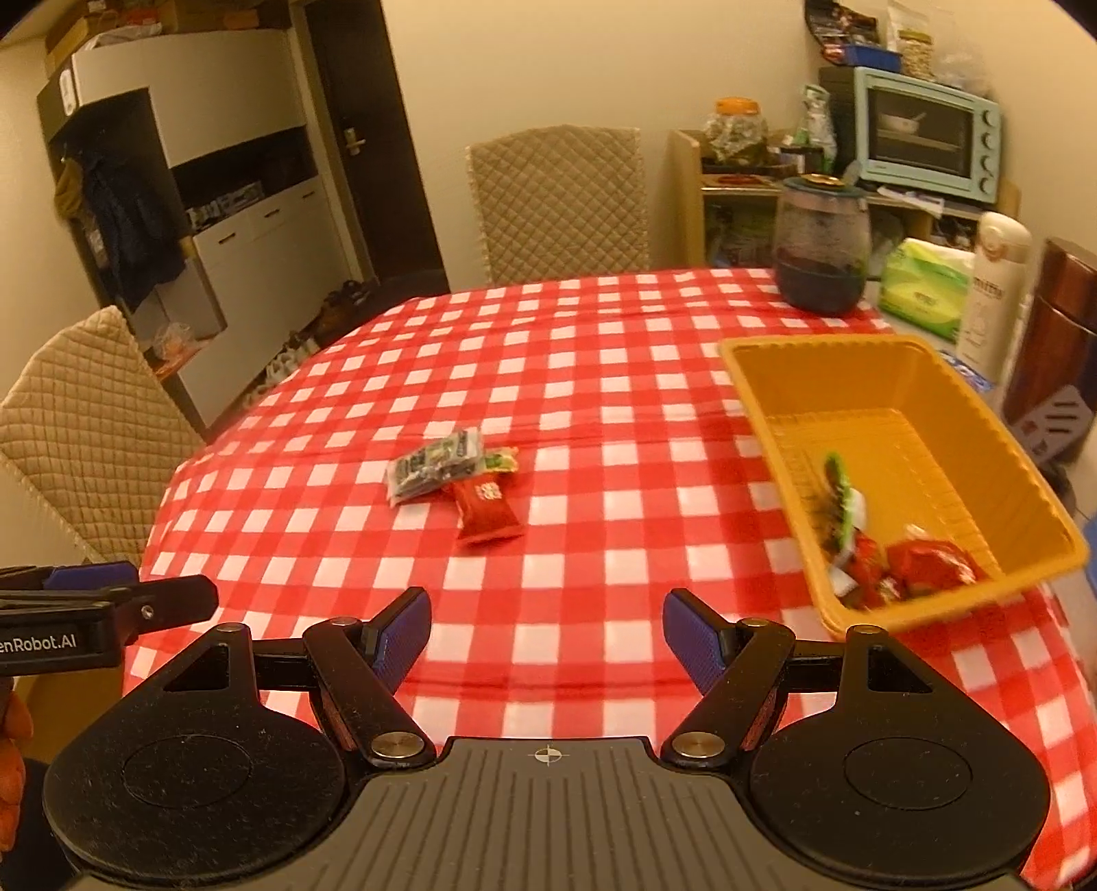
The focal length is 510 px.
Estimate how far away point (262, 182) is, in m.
2.235
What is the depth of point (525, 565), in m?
0.344
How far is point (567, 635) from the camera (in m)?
0.299
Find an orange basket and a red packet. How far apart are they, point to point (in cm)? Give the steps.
Orange basket: pixel (823, 357), depth: about 38.5 cm
Red packet: pixel (485, 511), depth: about 36.4 cm
Gap in the image plane: about 30.7 cm
Depth gap = 38.5 - 36.4 = 2.1 cm
Straight-line distance = sqrt(gap in the image plane^2 + depth gap^2) = sqrt(30.7^2 + 2.1^2) = 30.8 cm
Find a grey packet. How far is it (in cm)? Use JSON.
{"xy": [434, 465], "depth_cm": 39.3}
